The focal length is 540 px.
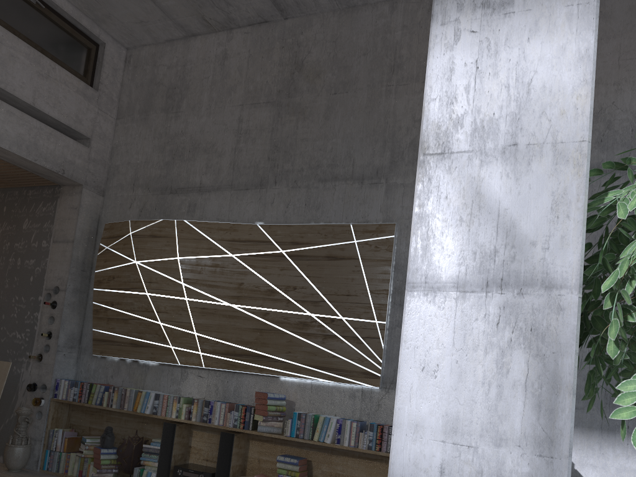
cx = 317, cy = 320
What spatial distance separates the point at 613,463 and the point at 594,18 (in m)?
3.67

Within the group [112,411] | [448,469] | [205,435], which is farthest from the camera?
[112,411]

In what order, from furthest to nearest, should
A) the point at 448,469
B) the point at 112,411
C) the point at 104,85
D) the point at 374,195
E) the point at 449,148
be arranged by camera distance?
the point at 104,85 → the point at 112,411 → the point at 374,195 → the point at 449,148 → the point at 448,469

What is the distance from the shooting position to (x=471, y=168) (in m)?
1.37

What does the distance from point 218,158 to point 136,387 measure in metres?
2.66

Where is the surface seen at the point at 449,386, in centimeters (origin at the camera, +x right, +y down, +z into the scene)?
(32, 16, 131)

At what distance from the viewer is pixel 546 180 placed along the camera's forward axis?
129 centimetres

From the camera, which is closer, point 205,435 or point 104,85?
point 205,435

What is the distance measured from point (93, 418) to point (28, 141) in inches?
119

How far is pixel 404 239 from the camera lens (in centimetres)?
499

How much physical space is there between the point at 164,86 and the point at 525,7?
5.92 m

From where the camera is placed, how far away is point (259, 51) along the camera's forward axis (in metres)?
5.94

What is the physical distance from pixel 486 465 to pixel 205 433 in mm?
4617

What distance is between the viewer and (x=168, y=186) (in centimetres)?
619

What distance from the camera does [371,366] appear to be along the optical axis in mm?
4920

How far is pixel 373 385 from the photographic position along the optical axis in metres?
4.89

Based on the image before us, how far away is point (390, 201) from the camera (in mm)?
5093

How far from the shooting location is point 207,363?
557 centimetres

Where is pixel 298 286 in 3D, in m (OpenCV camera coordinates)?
(-0.19, -0.34, 5.33)

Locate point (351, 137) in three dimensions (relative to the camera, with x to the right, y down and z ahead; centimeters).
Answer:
(33, -180, 535)

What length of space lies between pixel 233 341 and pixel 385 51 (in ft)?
10.6

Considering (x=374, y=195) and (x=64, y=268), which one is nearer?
(x=374, y=195)

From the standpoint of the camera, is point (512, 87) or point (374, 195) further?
point (374, 195)
